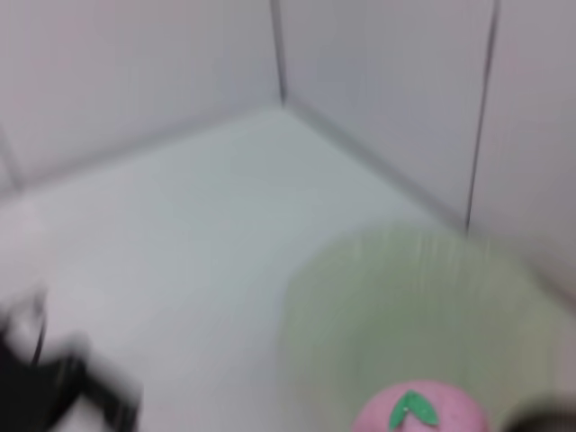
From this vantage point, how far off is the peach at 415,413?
Close to 0.358 metres.
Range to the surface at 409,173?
That's 0.656 metres.
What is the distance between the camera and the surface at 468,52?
It's roughly 0.506 metres from the lens.
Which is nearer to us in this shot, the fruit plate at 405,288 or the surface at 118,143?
The fruit plate at 405,288 is closer.
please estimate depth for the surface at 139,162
That's 0.741 metres.
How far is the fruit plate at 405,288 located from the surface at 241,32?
Straight line: 0.474 metres.
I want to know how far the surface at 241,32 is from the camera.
0.792 metres from the camera.
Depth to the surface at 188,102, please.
The surface at 188,102 sits about 0.808 metres away.
